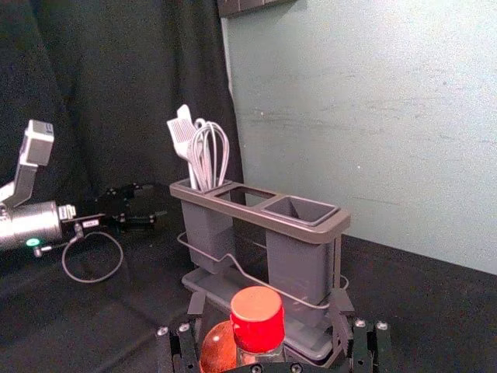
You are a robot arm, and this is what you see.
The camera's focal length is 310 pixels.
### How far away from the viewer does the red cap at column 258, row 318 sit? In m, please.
approximately 0.154 m

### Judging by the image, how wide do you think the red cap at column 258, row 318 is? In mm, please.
approximately 29 mm

